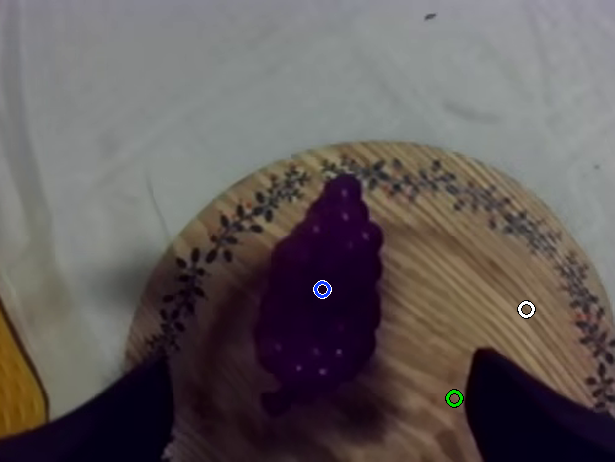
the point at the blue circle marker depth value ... 0.289 meters
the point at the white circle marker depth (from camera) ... 0.273 meters
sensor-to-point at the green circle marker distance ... 0.276 meters
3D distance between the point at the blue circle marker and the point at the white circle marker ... 0.130 meters
